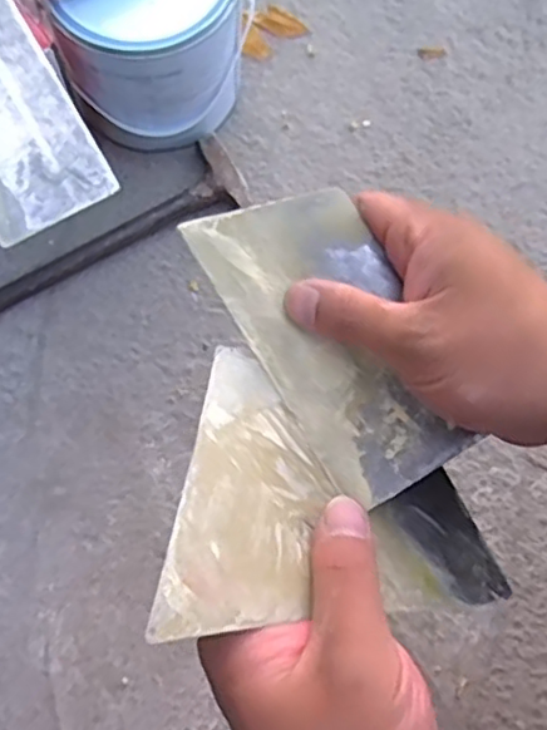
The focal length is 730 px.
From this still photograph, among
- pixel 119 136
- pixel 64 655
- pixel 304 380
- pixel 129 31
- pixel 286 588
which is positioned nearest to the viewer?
pixel 286 588

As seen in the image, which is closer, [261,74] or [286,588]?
[286,588]

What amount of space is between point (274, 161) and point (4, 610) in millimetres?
449

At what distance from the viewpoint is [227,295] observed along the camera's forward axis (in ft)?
1.053

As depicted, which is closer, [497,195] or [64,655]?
[64,655]

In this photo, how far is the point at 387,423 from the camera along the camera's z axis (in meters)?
0.317

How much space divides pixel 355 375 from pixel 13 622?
0.414m

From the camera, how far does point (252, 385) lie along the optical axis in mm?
311

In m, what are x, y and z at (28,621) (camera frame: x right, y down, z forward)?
(-0.194, 0.201, 0.591)

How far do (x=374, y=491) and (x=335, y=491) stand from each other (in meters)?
0.016

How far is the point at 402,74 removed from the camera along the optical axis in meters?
0.697

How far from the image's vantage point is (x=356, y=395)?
1.044 ft

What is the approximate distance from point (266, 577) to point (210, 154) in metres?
0.461

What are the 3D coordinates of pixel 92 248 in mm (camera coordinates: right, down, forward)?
(-160, -102, 631)

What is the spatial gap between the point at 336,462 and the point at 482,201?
44.9cm

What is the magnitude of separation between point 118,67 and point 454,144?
0.325m

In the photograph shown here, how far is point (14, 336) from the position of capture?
0.635m

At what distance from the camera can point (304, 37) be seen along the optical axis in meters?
0.703

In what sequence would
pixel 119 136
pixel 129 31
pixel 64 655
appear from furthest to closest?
pixel 119 136 > pixel 64 655 > pixel 129 31

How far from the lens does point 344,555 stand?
278 millimetres

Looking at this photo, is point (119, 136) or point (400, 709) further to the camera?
point (119, 136)

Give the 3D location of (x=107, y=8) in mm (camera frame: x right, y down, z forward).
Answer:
(-123, -264, 512)

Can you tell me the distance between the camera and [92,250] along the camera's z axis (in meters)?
0.631
